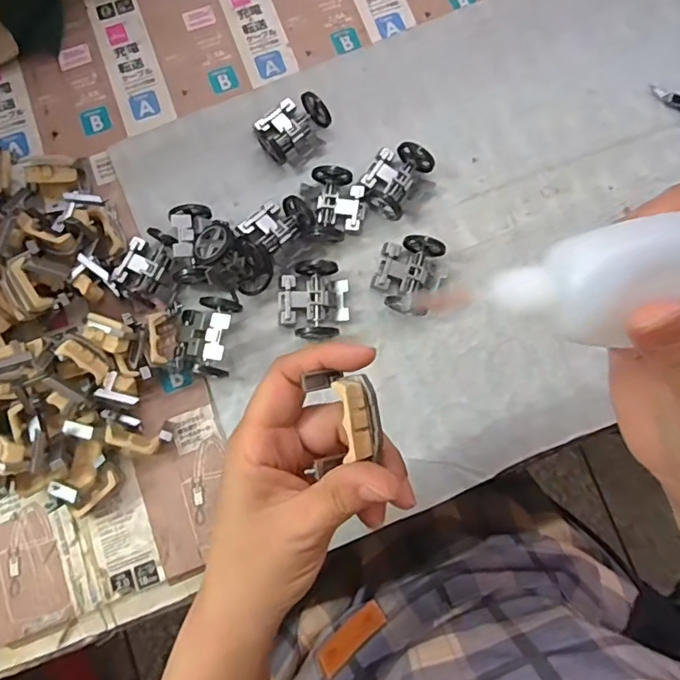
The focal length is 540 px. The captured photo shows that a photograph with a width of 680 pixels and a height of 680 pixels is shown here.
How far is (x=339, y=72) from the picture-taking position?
1.232ft

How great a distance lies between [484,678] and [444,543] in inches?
8.19

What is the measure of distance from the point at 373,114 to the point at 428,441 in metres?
0.23

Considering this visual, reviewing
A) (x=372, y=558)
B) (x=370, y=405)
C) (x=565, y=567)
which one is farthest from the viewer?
(x=372, y=558)

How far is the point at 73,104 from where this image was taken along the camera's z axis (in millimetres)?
359

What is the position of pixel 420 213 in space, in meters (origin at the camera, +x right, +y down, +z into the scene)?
(0.055, -0.089, 0.370)

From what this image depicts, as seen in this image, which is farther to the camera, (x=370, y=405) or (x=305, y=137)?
(x=305, y=137)

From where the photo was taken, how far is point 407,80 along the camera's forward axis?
1.238 ft

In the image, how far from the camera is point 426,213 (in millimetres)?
370

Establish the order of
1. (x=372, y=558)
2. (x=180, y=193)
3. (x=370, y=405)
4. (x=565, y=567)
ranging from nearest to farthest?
(x=370, y=405)
(x=180, y=193)
(x=565, y=567)
(x=372, y=558)

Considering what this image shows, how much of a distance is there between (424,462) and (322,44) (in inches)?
11.92

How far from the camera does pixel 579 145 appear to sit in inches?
15.09

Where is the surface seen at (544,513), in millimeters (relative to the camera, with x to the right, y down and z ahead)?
(170, 143, 485)

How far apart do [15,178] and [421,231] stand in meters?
0.28

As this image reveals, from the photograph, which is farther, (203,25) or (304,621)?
(304,621)

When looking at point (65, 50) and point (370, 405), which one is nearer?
point (370, 405)

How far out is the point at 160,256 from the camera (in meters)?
0.34

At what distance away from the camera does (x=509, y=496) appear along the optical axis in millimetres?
482

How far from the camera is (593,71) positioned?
0.39m

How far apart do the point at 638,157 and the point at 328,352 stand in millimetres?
298

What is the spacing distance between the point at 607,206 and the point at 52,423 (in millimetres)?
393

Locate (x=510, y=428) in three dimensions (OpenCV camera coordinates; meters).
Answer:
(0.107, 0.054, 0.358)

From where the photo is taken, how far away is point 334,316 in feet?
1.16
